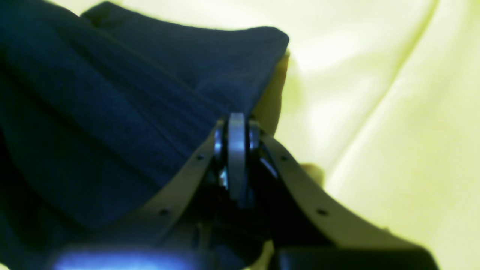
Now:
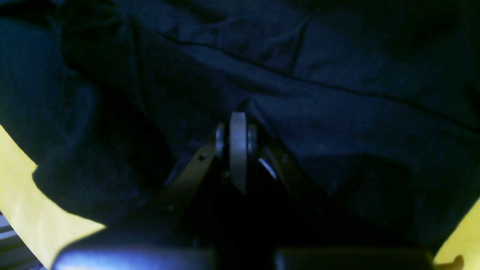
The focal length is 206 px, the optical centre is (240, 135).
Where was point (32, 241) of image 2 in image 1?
out of view
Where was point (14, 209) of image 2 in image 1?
out of view
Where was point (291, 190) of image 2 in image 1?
on the gripper
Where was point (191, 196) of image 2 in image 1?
on the gripper
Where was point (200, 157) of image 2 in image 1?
on the gripper
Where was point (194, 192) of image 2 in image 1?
on the gripper
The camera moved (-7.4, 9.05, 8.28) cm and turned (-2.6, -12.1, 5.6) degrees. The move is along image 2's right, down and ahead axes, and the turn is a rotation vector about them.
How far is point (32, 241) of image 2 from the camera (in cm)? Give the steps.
In image 1: out of view, so can't triangulate
Estimated depth ≈ 17.0 cm
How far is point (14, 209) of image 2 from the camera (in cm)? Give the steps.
In image 1: out of view, so can't triangulate
Estimated depth ≈ 17.4 cm
